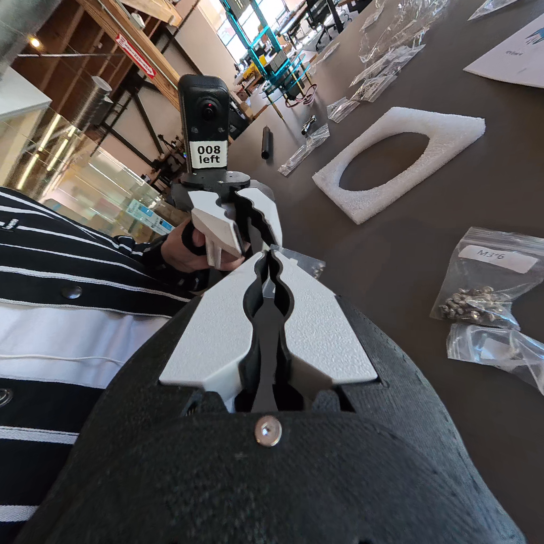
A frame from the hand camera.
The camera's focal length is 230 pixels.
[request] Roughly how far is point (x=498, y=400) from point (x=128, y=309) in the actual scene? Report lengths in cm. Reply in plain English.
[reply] My estimate is 28.7 cm.
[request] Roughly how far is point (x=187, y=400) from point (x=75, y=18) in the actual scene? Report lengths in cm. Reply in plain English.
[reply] My estimate is 653.1 cm.
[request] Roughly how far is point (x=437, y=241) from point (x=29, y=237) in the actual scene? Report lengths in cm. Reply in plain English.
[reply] My estimate is 36.4 cm.
